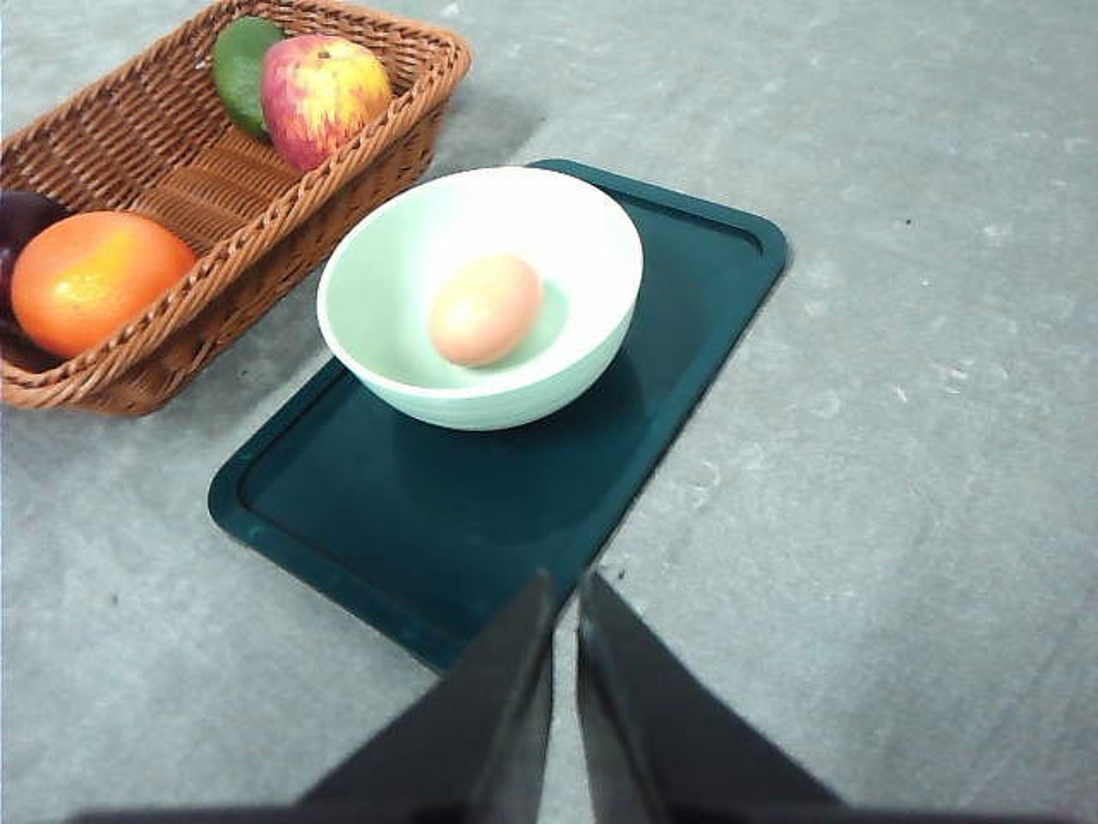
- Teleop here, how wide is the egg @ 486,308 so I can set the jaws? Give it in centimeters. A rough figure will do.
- 6cm
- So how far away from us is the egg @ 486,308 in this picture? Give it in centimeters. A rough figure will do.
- 34cm
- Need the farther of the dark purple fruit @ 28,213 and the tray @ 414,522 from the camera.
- the dark purple fruit
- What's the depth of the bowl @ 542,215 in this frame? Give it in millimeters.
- 356mm
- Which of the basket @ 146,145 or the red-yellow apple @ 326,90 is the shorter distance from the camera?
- the red-yellow apple
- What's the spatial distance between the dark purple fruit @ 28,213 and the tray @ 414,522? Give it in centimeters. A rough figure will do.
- 24cm
